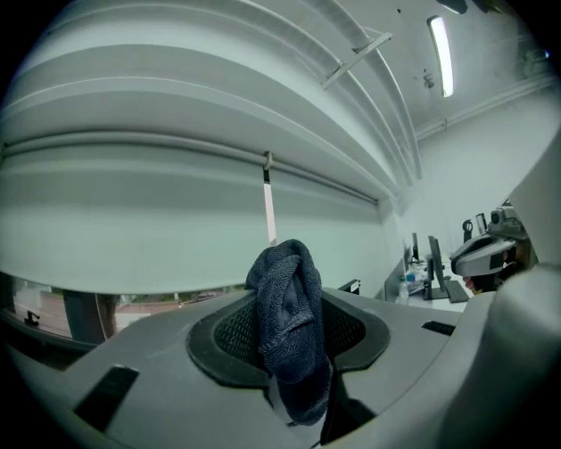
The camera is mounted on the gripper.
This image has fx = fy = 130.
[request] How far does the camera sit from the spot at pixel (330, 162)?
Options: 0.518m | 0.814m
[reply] 0.814m
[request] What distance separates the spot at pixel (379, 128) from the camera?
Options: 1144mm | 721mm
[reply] 721mm
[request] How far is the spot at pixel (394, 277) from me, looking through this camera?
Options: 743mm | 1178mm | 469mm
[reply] 743mm
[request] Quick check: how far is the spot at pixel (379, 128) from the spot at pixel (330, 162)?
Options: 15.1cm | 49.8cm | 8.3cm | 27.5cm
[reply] 49.8cm
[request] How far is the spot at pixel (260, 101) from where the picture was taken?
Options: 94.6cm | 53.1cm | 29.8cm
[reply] 53.1cm
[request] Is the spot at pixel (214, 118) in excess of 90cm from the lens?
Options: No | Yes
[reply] No
